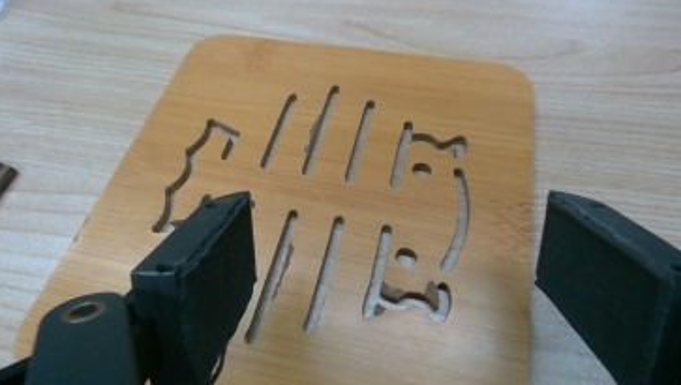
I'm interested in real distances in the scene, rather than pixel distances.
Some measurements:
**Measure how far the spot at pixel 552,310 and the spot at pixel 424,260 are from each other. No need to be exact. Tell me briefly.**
Roughly 4 cm.

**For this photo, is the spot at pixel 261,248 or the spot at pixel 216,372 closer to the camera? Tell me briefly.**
The spot at pixel 216,372 is closer.

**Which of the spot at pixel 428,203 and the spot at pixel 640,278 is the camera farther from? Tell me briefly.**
The spot at pixel 428,203 is further.

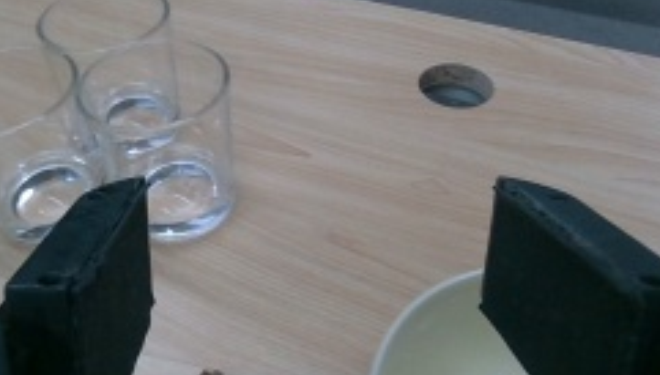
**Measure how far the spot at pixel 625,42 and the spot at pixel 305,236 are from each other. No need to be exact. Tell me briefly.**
Roughly 141 cm.

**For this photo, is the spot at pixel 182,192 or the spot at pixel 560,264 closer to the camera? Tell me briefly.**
The spot at pixel 560,264 is closer.

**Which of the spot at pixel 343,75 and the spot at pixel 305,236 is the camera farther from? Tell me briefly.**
The spot at pixel 343,75 is further.

